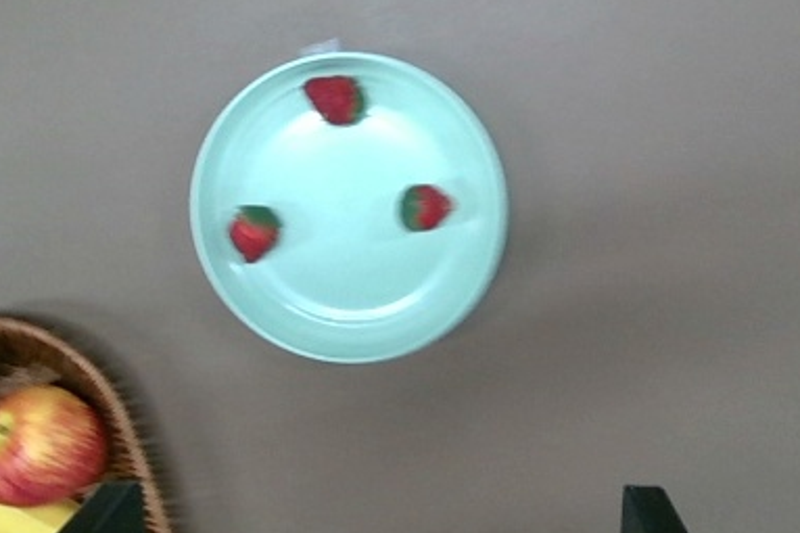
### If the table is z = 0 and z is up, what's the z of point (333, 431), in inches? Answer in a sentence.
Its height is 0.0 in.

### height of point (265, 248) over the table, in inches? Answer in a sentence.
It's 0.9 in up.

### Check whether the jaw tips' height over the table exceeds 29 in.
Nope

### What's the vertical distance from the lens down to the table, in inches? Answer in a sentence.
The camera is at 20.9 in.

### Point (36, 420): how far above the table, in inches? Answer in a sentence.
Its height is 2.5 in.

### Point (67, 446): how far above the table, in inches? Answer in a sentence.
Its height is 2.4 in.

